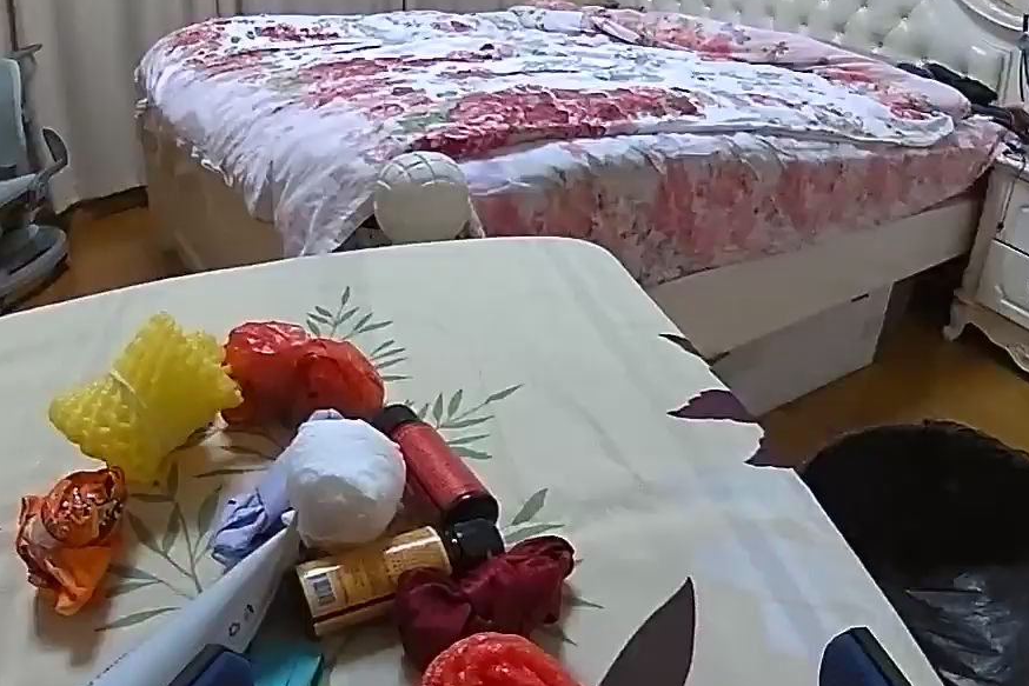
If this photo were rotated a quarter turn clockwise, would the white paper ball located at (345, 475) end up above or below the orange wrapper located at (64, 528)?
below
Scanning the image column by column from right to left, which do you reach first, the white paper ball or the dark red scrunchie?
the dark red scrunchie
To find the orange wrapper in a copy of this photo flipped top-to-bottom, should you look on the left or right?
left
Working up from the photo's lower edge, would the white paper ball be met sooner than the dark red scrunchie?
no
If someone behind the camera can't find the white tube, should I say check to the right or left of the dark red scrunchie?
left
